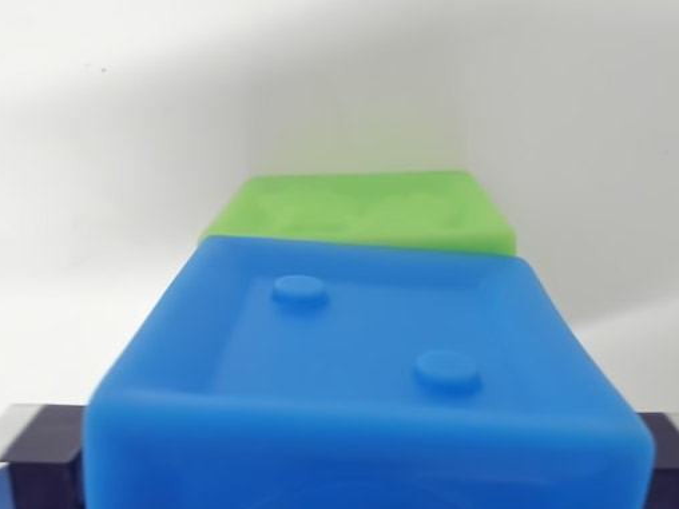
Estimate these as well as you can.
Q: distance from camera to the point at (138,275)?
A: 17.4 centimeters
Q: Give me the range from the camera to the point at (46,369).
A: 18.3 centimeters
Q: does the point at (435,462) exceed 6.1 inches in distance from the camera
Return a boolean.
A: False
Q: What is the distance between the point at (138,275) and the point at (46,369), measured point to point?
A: 3.7 centimeters
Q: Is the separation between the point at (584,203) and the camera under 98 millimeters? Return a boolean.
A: False
